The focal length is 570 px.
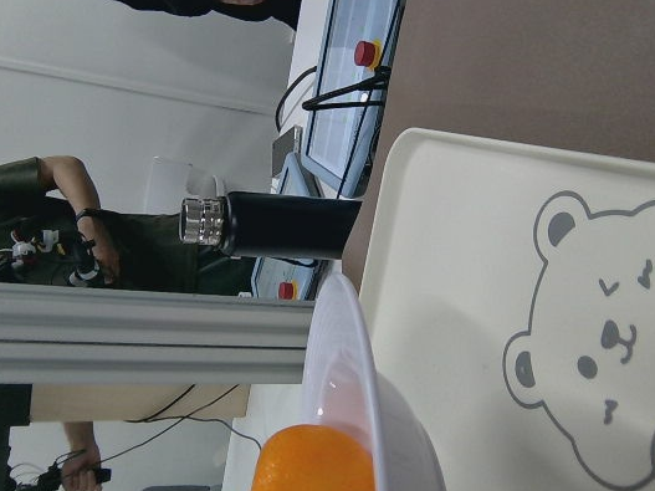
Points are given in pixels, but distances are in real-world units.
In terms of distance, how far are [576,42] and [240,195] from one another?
1.372 feet

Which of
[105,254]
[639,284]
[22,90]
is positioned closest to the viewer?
[639,284]

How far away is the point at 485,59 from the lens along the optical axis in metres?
0.337

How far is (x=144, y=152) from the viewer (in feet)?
7.348

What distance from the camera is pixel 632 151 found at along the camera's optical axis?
0.774 feet

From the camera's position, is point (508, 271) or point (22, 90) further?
point (22, 90)

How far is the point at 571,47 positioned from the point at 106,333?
13.54 inches

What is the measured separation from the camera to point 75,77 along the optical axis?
2078 mm

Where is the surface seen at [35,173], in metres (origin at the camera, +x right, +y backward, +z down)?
(-0.753, -1.477, -0.186)

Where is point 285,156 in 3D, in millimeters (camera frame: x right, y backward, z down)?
(-78, -1049, -165)

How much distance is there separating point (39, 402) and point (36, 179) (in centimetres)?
67.0

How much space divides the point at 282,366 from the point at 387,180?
0.170 metres

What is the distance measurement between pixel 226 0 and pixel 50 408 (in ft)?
3.004

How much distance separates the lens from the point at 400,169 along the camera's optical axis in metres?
0.412

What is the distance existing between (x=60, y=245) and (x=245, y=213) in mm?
648

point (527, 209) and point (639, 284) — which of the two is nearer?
point (639, 284)

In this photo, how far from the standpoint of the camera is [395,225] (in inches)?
16.50

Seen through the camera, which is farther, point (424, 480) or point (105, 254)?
point (105, 254)

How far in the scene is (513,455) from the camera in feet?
0.930

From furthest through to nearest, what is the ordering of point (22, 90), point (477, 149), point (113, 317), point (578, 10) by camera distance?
point (22, 90)
point (113, 317)
point (477, 149)
point (578, 10)

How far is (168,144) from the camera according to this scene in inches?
89.22

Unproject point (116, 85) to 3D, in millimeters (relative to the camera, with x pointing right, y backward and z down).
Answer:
(-794, -2138, -603)

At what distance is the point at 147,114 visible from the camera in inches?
86.99
